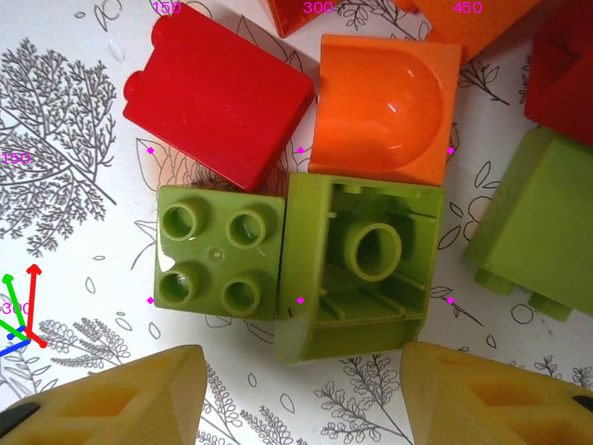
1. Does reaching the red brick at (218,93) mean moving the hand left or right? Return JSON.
{"value": "left"}
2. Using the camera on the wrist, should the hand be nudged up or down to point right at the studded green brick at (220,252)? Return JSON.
{"value": "up"}
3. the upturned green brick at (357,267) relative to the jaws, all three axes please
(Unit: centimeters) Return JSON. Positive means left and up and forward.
{"left_cm": -1.2, "up_cm": 2.8, "forward_cm": 0.0}
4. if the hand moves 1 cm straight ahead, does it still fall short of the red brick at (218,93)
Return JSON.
{"value": true}
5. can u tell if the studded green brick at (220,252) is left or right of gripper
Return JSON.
{"value": "left"}
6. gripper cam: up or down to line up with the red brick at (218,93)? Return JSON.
{"value": "up"}
